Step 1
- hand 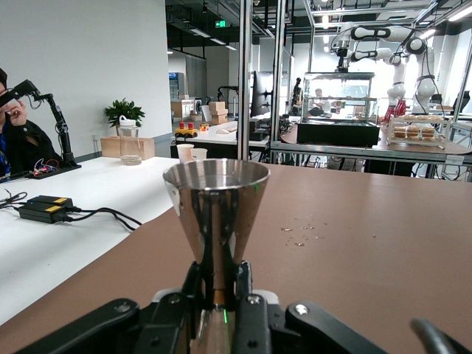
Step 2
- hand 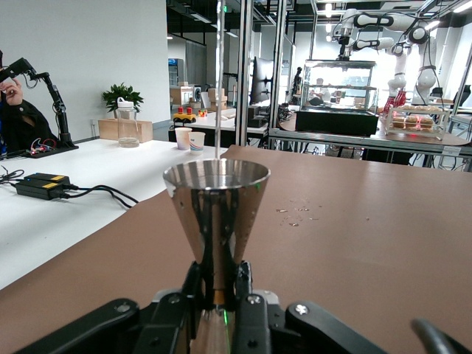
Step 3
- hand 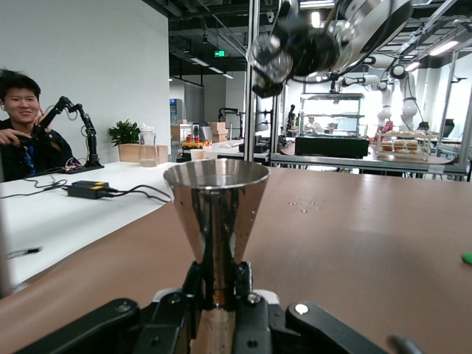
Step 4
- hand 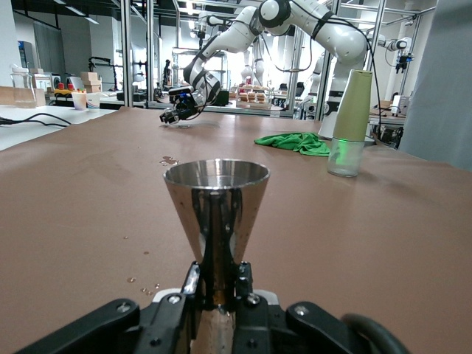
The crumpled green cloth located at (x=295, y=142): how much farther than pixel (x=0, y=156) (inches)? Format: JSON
{"value_in": 12}
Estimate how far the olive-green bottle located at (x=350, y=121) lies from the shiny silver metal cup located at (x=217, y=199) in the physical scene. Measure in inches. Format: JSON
{"value_in": 23}
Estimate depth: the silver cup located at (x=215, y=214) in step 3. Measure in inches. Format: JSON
{"value_in": 5}
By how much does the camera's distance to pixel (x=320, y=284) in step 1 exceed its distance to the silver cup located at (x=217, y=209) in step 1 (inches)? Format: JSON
{"value_in": 14}
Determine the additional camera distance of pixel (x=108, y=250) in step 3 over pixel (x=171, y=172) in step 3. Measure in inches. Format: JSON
{"value_in": 14}
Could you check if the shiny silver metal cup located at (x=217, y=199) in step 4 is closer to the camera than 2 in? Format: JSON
{"value": false}
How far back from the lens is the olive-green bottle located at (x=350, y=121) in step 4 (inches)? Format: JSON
{"value_in": 25}
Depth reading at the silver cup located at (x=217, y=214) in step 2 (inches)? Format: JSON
{"value_in": 5}
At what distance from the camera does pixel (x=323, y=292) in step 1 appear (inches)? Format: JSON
{"value_in": 18}
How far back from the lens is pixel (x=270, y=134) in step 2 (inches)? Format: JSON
{"value_in": 73}
